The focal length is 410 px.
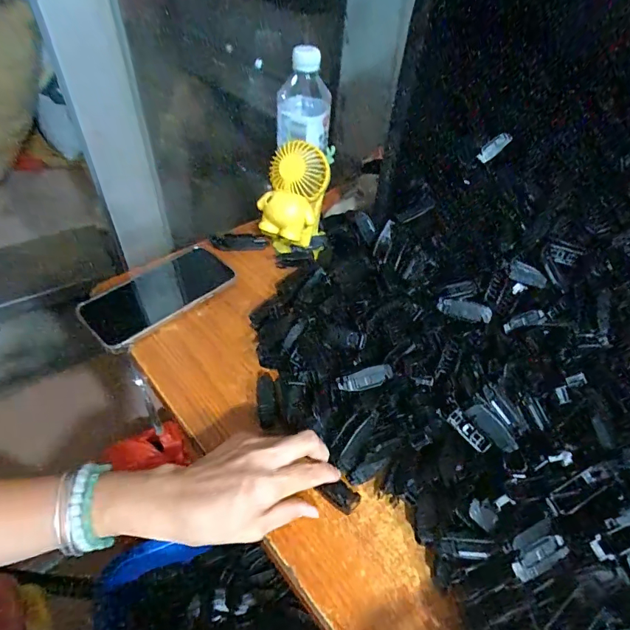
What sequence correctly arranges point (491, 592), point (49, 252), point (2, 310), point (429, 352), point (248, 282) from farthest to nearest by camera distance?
point (49, 252) > point (2, 310) > point (248, 282) > point (429, 352) > point (491, 592)

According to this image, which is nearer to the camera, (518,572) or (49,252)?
(518,572)

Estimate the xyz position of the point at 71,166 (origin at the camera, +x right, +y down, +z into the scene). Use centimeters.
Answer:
(-100.8, -61.7, 172.0)

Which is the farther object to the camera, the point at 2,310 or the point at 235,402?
the point at 2,310

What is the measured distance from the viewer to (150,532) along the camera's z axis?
0.29 metres

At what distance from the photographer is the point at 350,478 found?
13.61 inches

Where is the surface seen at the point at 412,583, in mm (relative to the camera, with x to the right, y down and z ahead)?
(72, 199, 307)

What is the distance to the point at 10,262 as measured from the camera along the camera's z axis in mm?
1353

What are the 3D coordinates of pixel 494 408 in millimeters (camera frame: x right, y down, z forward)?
(147, 76, 339)

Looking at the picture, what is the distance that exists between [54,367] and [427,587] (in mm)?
1170

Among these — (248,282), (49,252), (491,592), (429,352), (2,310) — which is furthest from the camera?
(49,252)

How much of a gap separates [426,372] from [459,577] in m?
0.15

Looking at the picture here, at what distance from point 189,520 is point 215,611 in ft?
1.37

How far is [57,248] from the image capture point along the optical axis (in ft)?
4.35

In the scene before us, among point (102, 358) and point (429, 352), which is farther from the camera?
point (102, 358)

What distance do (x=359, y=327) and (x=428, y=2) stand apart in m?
0.30

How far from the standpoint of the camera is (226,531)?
28.3cm

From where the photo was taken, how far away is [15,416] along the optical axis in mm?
1097

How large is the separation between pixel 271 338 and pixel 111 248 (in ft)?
3.71

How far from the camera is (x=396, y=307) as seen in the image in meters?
0.40

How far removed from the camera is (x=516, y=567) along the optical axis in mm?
277

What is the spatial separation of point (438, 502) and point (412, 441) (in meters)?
0.05

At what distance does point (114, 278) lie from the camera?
49.5 centimetres
